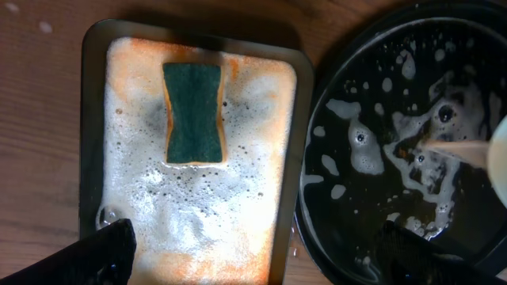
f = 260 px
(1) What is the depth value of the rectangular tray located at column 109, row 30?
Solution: 208 millimetres.
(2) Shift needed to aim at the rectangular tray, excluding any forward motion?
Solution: Left 119 millimetres, up 63 millimetres.
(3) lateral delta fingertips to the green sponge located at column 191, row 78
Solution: Left 53 millimetres.
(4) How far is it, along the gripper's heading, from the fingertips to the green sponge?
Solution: 146 millimetres.
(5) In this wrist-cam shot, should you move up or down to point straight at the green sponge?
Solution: Up.
